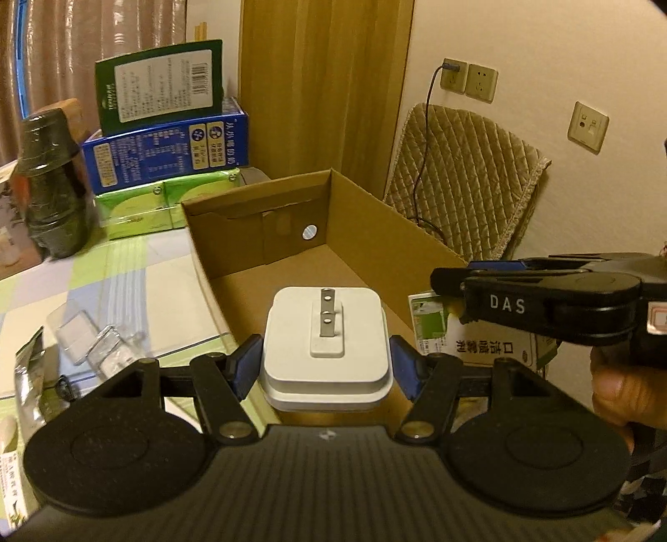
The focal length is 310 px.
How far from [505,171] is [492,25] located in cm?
38.3

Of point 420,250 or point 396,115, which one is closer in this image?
point 420,250

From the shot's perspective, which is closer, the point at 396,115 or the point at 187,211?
the point at 187,211

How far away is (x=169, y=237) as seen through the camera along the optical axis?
0.489 m

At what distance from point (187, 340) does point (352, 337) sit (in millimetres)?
274

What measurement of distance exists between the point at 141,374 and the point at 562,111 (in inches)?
30.46

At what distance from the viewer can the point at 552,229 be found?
58.1 centimetres

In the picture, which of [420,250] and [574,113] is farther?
[574,113]

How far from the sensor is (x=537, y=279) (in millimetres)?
121

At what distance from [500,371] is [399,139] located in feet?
3.106

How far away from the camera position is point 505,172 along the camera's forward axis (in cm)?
58.8

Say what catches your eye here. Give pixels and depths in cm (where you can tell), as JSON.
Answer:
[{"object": "foil pouch", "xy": [29, 375]}, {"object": "checked tablecloth", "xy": [124, 267], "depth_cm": 42.1}, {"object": "open cardboard box", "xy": [291, 233], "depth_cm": 44.5}, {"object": "white plug adapter", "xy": [326, 352], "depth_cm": 12.9}]

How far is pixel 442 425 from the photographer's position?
0.061 m

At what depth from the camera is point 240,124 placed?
0.440 meters

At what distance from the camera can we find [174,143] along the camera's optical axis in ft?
1.368

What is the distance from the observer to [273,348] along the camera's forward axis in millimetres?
133

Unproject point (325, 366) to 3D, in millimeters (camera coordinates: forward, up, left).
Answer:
(126, -43, 1)

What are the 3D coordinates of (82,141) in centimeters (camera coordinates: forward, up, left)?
(36.9, 20.7, 40.9)
